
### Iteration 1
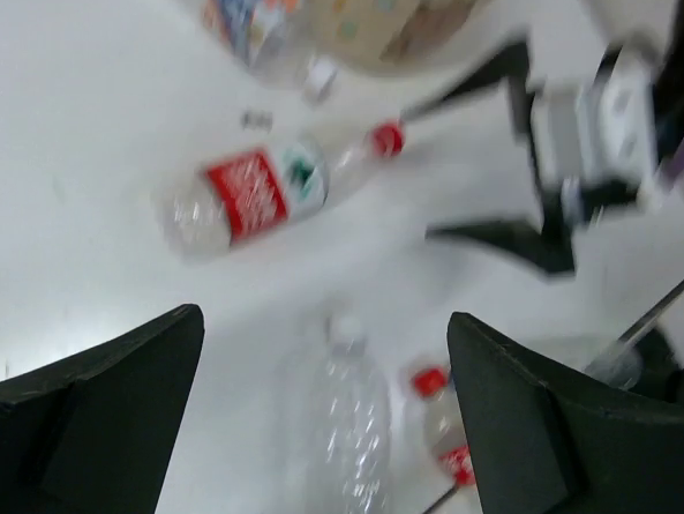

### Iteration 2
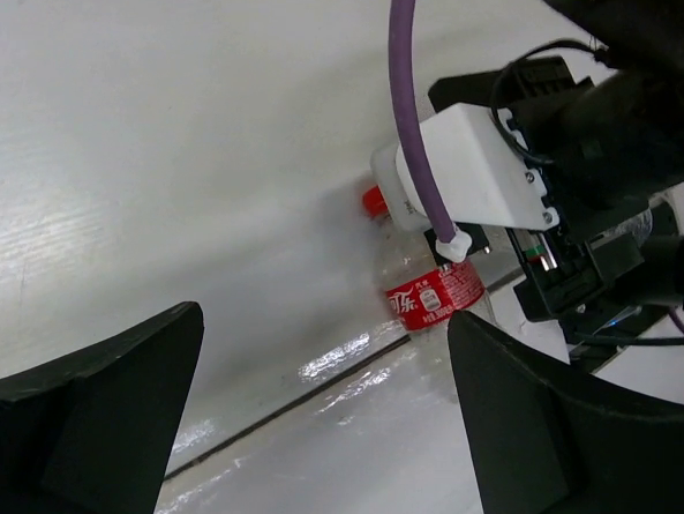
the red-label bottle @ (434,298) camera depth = 0.284m
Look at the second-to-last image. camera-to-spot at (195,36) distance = 0.413m
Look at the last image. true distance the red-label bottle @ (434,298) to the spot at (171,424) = 0.191m
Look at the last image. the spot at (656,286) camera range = 0.384m
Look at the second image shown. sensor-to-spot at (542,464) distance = 0.079m
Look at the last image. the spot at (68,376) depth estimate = 0.086m
